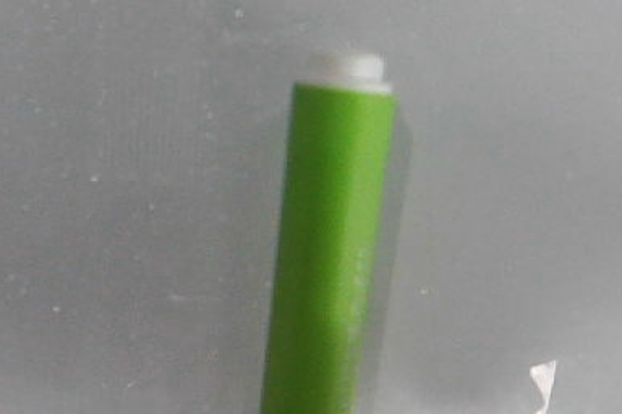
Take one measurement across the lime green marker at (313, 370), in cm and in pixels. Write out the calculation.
Actual size ≈ 1.4 cm
Edge pixels: (266, 365), (355, 375)
Apparent size = √((355 − 266)² + (375 − 365)²) = 90 px
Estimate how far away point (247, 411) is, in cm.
14.4
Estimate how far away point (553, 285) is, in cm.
13.6
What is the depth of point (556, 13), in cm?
12.6
